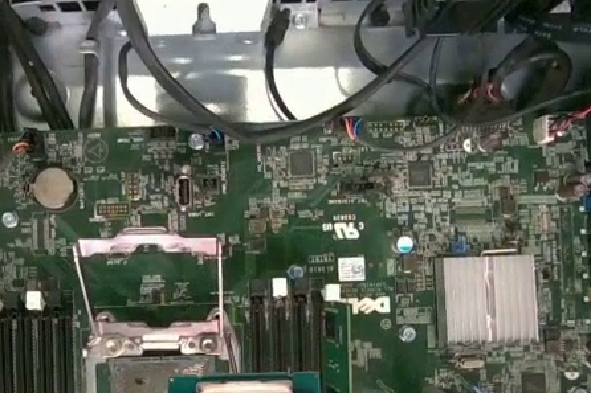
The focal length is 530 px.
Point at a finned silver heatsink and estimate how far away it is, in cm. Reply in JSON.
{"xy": [486, 301], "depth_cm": 24.7}
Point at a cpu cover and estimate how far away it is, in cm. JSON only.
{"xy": [115, 245], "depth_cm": 25.8}
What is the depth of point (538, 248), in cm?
25.8
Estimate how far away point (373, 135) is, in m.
0.261
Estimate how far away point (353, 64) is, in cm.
27.6
